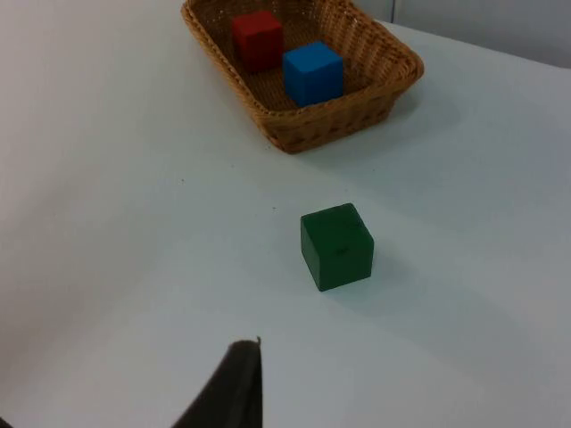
The photo places the spot at pixel column 177, row 323 at a depth of 46 centimetres.
The spot at pixel column 369, row 400 appears at a camera distance of 41 centimetres.
Of the spot at pixel column 438, row 57 and the green cube near column 336, row 247, the camera is farther from the spot at pixel column 438, row 57.
From the viewpoint of this photo, the spot at pixel column 534, row 300 is 46 centimetres away.
Checking the spot at pixel column 351, row 62 against the spot at pixel column 227, row 283, the one with less depth is the spot at pixel column 227, row 283.
